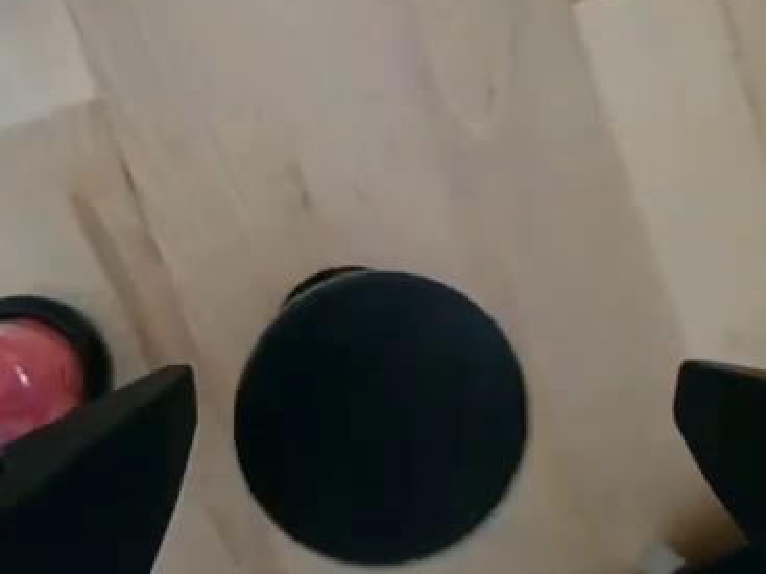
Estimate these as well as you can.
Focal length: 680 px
Question: From this photo, how wide is the upright black cylinder seen at (x=383, y=418) (cm)? Digits only.
Answer: 4.2

Question: I'd like the distance from the camera to the upright black cylinder seen at (x=383, y=418). (in cm) Digits only.
Answer: 9.9

Question: Give me the range from the camera to the red-topped cylinder seen at (x=9, y=376). (in cm) Digits only.
Answer: 15.6

